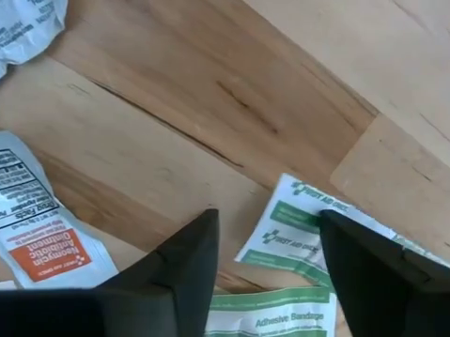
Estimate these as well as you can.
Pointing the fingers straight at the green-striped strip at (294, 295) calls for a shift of 1 cm right and 4 cm down.
